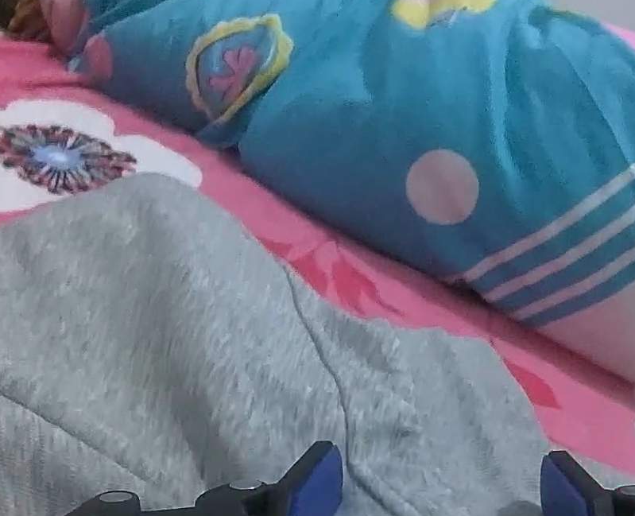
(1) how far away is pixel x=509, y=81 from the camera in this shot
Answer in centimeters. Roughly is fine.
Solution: 46
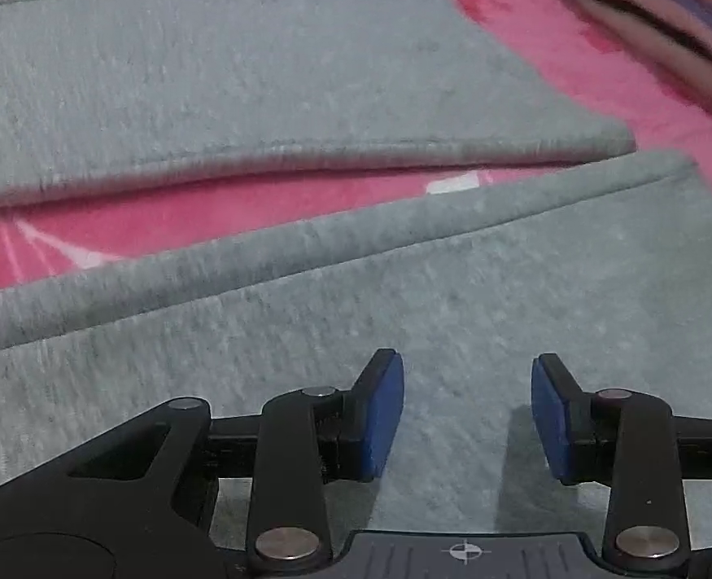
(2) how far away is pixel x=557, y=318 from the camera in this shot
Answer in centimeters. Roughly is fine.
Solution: 20
